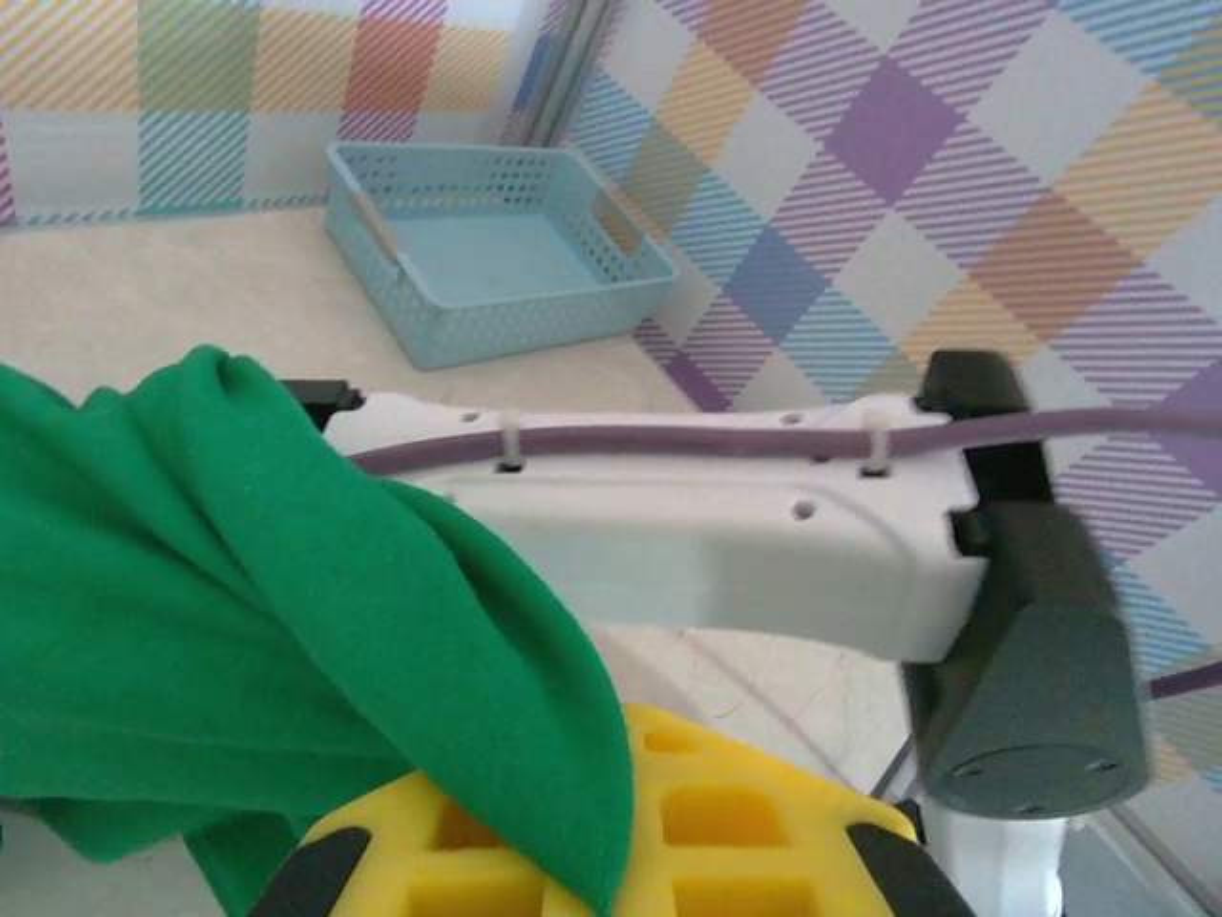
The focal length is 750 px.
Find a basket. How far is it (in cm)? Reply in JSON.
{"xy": [489, 249], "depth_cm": 77.4}
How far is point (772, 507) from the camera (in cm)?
19.0
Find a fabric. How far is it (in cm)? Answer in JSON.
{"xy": [367, 667], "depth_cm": 7.8}
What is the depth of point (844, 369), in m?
0.734
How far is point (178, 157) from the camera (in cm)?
61.6
